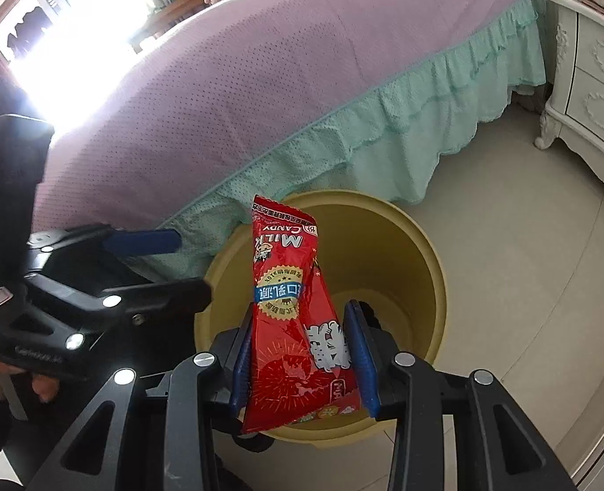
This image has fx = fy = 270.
whether the surface at (363, 186) is farther from the viewer than the red milk candy bag at (292, 311)
True or false?
=> True
what depth is the purple cover at (258, 77) at
Report lengths in cm. Roughly is fine. Spell it out.
=> Twenty-two centimetres
which one closer to camera, the teal frill at (391, 121) or the surface at (254, 328)?
=> The surface at (254, 328)
How much farther off is the surface at (527, 198) than the surface at (204, 363), in cm? Roughly is fine. Spell it out.
=> Forty centimetres
I'd like the distance from the camera to the surface at (406, 239). Report lengths in cm. Roughly is fine. Spell it out.
=> Twenty-eight centimetres
Compared with the surface at (344, 362), is the surface at (390, 400) closer to the camera? True or false?
=> True
how far away is the teal frill at (391, 121) from the surface at (344, 362)
Report lengths in cm. Roughly is fine. Spell it out.
=> Thirty-three centimetres
